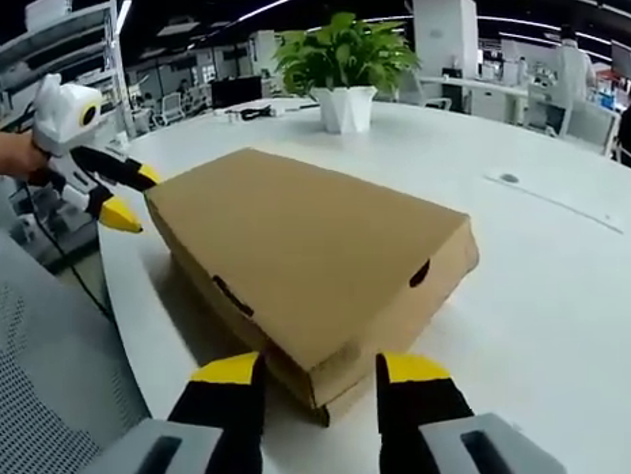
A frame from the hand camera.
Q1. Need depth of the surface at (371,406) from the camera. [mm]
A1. 169 mm

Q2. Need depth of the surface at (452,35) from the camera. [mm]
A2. 4010 mm

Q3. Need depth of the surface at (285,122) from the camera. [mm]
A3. 945 mm

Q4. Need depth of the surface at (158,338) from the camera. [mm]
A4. 230 mm

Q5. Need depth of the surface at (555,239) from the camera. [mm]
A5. 281 mm

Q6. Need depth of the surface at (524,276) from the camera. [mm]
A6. 243 mm

